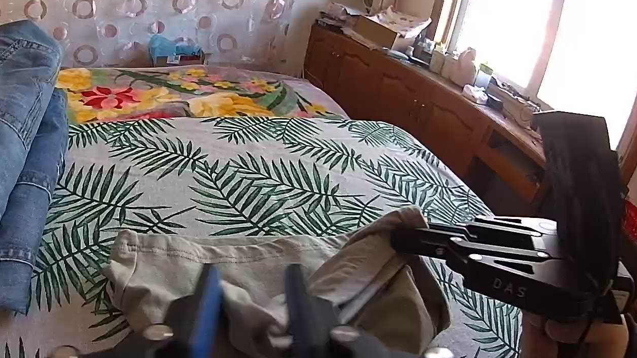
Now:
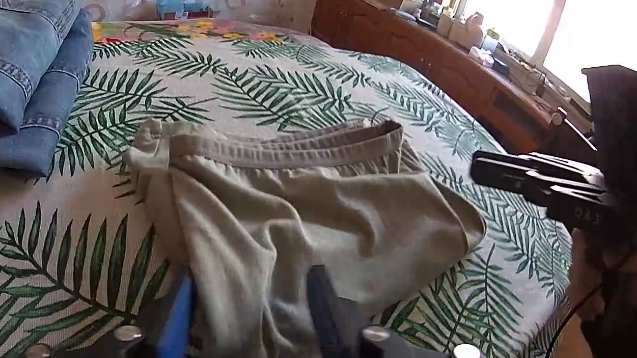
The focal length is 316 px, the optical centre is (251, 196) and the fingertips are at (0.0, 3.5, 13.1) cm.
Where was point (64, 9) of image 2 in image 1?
[30, 108]
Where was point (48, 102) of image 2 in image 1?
[17, 228]
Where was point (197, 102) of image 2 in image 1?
[173, 214]
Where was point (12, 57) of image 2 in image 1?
out of view
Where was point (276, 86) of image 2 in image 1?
[258, 184]
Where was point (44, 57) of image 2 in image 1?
[9, 178]
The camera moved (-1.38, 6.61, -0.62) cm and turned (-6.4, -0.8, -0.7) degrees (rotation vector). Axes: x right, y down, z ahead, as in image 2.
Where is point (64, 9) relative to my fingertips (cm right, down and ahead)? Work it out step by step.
In image 1: (30, 108)
Lens distortion: too large to triangulate
Depth by eye ≈ 20.2 cm
Right of the camera ≈ -16.2 cm
Down from the camera ≈ -16.2 cm
From the fingertips = (right, down, depth) - fingertips = (-16.2, -16.2, 20.2) - (0.0, 3.5, 13.1) = (-16.2, -19.7, 7.1) cm
Would the fingertips close on that exact spot? no
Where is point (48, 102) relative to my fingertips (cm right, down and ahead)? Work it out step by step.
In image 1: (17, 228)
Lens distortion: too large to triangulate
Depth by eye ≈ 17.8 cm
Right of the camera ≈ -14.1 cm
Down from the camera ≈ -6.5 cm
From the fingertips = (right, down, depth) - fingertips = (-14.1, -6.5, 17.8) - (0.0, 3.5, 13.1) = (-14.1, -10.0, 4.7) cm
Would the fingertips close on that exact spot? no
